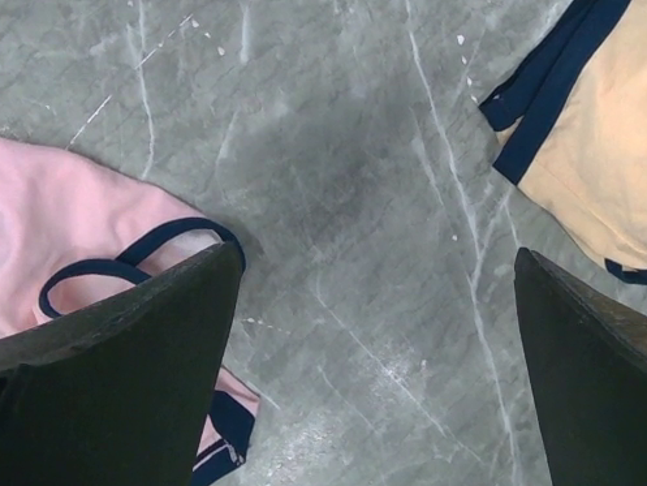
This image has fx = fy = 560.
Which side of centre would the navy hem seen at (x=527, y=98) appear on in a copy of this photo wrongly mirrored left-to-right twice, left or right?
right
To make more packing room between the gripper and the navy hem, which direction should the navy hem be pushed, as seen from the camera, right or left?
right
